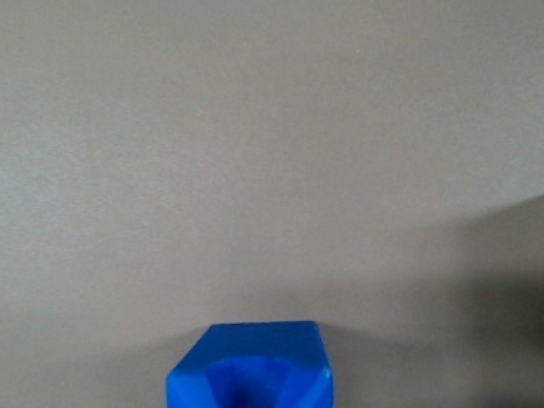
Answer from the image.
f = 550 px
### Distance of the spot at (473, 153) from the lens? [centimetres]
The spot at (473, 153) sits about 22.3 cm away.

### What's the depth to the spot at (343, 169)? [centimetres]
About 22.4 cm from the camera.

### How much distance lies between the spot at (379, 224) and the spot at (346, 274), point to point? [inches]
Just about 0.9 in.

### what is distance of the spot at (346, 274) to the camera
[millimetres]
221 mm.

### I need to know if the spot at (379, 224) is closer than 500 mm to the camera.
yes

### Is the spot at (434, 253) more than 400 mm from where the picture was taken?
no

